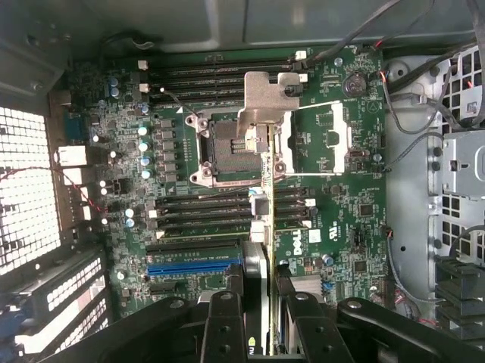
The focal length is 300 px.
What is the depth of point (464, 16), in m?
0.25
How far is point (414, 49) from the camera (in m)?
0.30
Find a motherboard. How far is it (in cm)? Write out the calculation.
Pixel: (177, 174)
Endpoints: (90, 188), (383, 173)
Size in pixels = √((383 − 90)² + (188 − 173)²) = 293 px
Actual size ≈ 28.7 cm
Depth = focal length × actual size ÷ size in pixels = 300 × 28.7 ÷ 293 = 29.4 cm
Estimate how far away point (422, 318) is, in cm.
31.1
